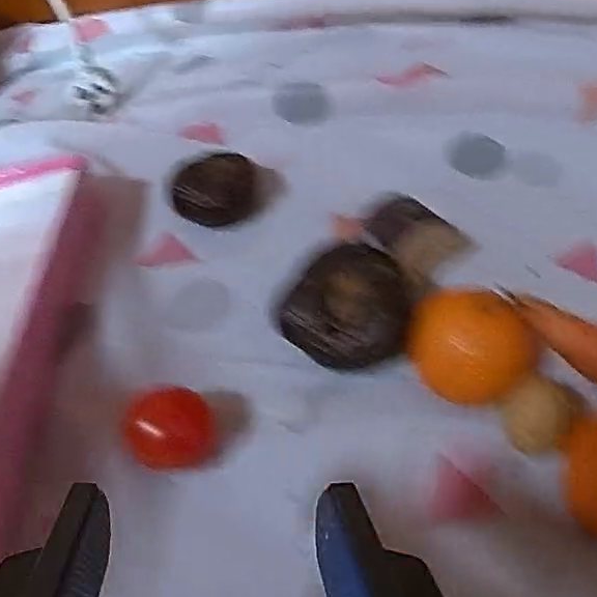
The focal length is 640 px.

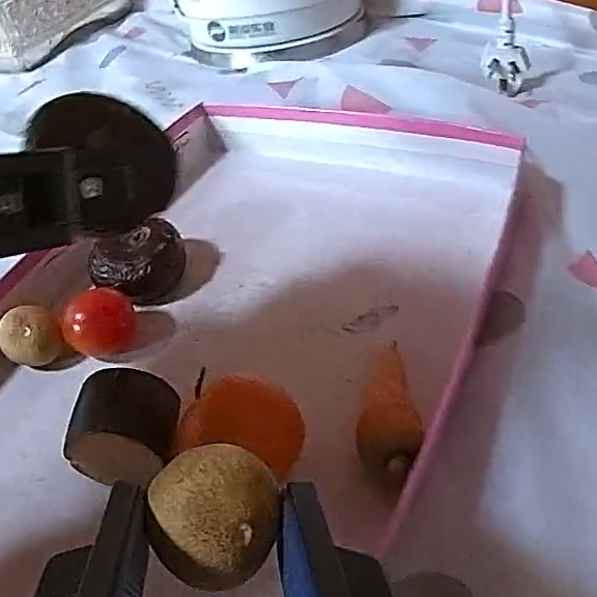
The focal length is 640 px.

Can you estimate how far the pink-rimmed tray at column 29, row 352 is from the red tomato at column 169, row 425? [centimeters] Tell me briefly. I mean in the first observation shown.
Close to 6.5 cm.

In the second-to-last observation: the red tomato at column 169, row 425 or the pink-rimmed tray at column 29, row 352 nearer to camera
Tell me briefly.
Closer: the red tomato

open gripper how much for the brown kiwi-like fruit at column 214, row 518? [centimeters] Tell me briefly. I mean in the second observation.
Around 2.7 cm, I'd say.

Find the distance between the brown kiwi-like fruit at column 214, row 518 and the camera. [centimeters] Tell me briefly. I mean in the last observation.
Depth: 10.9 cm.

